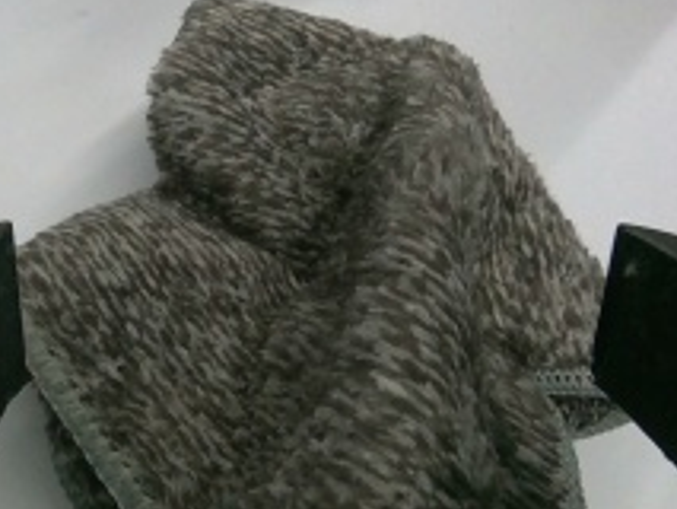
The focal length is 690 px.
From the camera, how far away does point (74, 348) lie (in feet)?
0.427

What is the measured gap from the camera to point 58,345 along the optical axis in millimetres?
129

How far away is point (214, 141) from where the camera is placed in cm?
15.5

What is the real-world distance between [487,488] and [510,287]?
66 mm

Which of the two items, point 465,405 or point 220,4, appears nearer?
point 465,405

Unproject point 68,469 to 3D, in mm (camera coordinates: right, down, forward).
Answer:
(-56, 44, 139)

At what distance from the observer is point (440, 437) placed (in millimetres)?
98

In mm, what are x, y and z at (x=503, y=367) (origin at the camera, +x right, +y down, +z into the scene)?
(29, 20, 129)

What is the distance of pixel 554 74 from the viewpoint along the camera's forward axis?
0.824ft

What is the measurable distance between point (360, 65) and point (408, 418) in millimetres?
96

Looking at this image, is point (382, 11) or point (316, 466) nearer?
point (316, 466)

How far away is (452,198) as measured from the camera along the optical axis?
0.394 ft

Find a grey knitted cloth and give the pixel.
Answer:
(322,306)

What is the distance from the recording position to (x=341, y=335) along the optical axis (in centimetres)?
11.0

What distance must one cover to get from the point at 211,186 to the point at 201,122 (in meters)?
0.015

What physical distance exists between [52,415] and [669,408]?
110 millimetres

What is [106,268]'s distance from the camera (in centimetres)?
13.8

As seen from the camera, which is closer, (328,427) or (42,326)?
(328,427)
